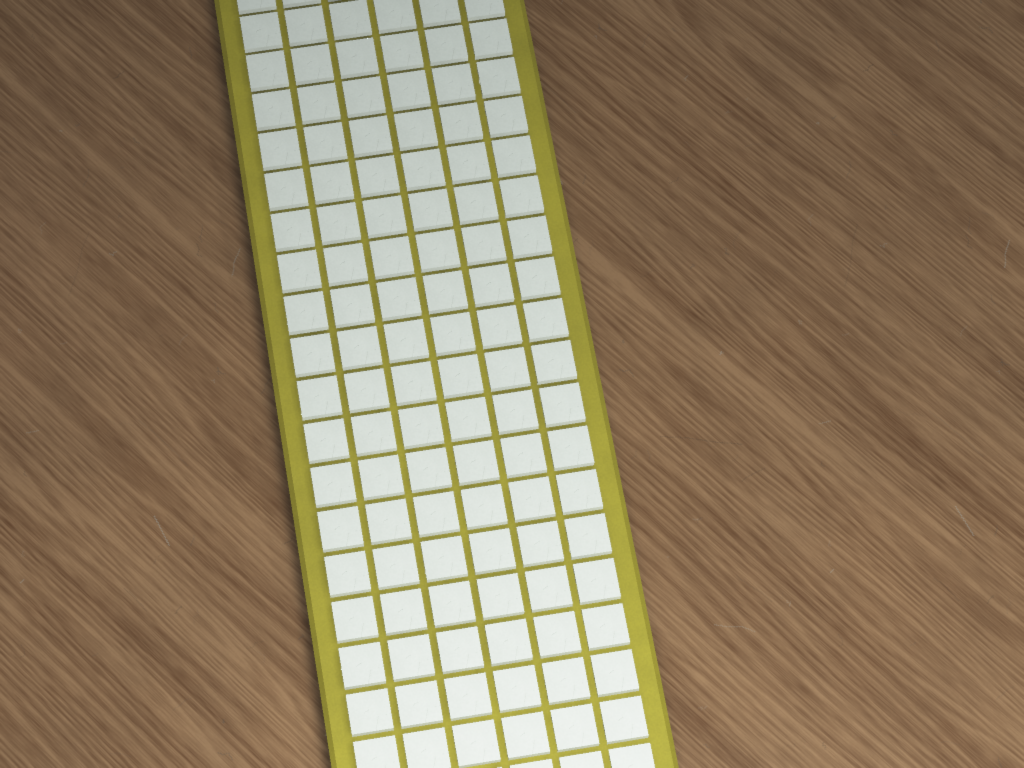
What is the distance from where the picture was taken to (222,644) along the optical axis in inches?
46.20

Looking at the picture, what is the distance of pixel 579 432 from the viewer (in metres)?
1.193

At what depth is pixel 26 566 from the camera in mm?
1186

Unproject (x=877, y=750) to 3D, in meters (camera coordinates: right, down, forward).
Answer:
(0.141, 0.141, 1.159)

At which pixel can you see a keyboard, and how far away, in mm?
(438, 391), 1203 mm

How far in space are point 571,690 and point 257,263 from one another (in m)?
0.223

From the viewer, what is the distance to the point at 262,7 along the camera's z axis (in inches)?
50.07

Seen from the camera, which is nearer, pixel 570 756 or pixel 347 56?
pixel 570 756

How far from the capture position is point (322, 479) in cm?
118.4

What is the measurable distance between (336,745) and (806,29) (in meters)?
0.378

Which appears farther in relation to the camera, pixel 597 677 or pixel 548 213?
pixel 548 213

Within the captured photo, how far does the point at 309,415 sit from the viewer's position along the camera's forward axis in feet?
3.921

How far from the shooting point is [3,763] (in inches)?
45.38

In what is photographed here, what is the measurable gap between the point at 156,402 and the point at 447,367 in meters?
0.119

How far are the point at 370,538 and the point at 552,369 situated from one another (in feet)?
0.333

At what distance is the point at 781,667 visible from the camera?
1172 millimetres

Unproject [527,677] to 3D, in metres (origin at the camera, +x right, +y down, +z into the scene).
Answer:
(0.006, 0.112, 1.151)
